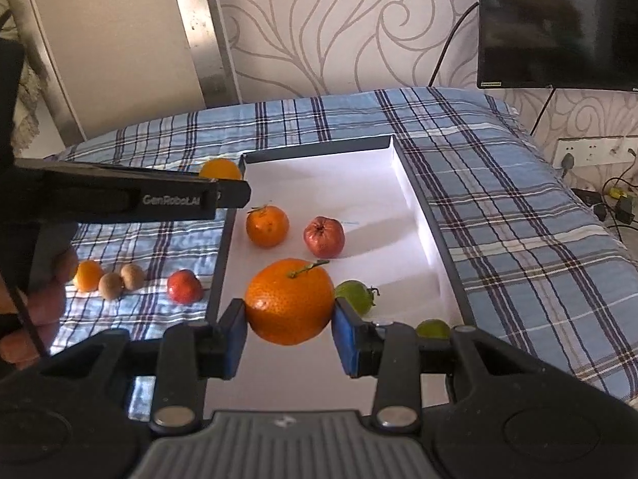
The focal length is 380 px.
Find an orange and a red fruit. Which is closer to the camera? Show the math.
Orange: at (290, 298), depth ≈ 12.7 cm
Red fruit: at (324, 235), depth ≈ 30.3 cm
Depths: 12.7 < 30.3
Closer: orange
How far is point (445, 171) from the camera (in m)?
0.400
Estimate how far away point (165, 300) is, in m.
0.323
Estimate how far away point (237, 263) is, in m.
0.329
